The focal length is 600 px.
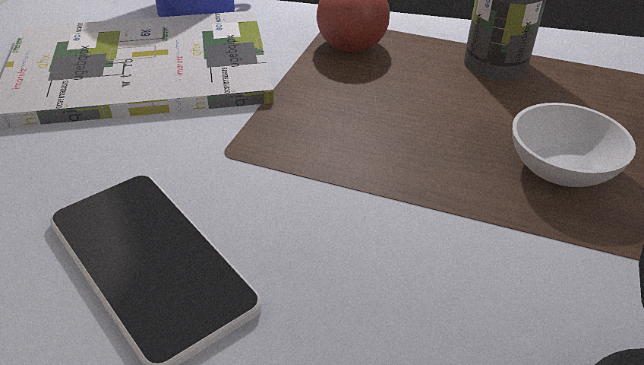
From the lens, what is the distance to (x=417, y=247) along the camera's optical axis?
398 millimetres

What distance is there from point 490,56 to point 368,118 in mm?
135

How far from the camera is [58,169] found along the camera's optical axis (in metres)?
0.454

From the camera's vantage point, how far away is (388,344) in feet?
1.117

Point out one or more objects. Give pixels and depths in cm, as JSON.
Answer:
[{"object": "phone", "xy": [155, 271], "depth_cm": 36.9}, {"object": "bowl", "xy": [572, 144], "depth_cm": 47.4}]

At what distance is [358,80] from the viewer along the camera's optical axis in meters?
0.556

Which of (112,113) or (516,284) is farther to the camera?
(112,113)

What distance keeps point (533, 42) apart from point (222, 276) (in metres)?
0.363

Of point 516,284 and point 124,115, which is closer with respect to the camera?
point 516,284

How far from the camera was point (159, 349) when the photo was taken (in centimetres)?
32.7

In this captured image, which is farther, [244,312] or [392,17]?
[392,17]

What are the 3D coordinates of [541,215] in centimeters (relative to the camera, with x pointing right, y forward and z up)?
(15.5, 42.1, -2.3)

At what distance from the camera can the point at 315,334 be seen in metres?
0.345

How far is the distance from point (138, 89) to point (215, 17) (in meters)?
0.148

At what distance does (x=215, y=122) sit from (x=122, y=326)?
21.4 centimetres

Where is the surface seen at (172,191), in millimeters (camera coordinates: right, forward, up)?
(-110, 438, -6)

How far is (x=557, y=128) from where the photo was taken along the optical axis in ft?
1.568

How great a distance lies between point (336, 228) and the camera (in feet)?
1.347
